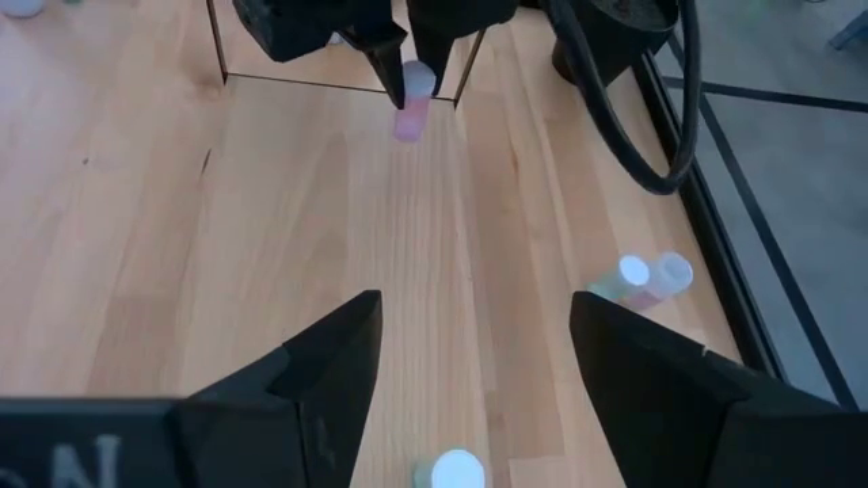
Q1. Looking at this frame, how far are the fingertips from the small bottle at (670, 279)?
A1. 30.6 cm.

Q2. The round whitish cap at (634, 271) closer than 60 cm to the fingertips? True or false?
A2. True.

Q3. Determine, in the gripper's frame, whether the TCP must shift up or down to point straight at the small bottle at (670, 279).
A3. Down.

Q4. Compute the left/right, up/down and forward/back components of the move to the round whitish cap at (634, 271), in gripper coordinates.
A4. 14.8 cm to the right / 8.8 cm down / 22.0 cm forward.

